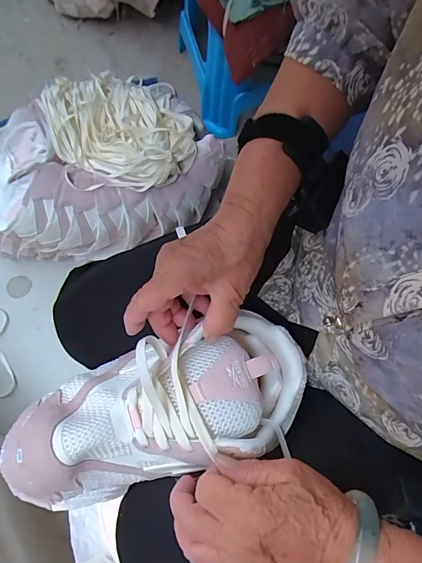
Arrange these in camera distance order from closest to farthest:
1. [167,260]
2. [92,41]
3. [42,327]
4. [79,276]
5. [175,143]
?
1. [167,260]
2. [79,276]
3. [175,143]
4. [42,327]
5. [92,41]

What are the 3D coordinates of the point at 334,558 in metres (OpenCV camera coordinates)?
(0.073, 0.165, 0.220)

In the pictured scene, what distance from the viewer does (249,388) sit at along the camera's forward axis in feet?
1.005

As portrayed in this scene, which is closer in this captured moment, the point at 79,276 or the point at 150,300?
the point at 150,300

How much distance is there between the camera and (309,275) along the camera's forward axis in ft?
1.121

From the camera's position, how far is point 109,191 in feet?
2.237

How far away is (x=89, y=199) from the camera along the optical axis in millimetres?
679

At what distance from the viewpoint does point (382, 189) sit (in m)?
0.235

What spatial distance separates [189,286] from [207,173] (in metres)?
0.469

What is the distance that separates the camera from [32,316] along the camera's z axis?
0.786 m

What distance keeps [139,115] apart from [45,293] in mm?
393

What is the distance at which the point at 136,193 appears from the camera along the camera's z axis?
0.682 metres

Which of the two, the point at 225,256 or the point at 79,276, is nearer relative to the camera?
the point at 225,256

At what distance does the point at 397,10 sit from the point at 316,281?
0.638ft

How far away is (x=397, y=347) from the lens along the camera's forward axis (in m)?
0.224

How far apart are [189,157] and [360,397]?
0.501 m

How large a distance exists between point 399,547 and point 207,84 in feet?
2.762

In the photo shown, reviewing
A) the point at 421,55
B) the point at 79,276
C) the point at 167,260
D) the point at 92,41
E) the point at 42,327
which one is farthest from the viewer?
the point at 92,41

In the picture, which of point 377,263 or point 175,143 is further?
point 175,143

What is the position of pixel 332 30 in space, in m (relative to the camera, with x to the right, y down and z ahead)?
(0.088, -0.181, 0.285)

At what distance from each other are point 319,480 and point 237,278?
0.147 metres

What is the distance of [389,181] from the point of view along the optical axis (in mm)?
232

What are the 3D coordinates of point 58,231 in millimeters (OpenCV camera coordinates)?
(-268, -87, 693)
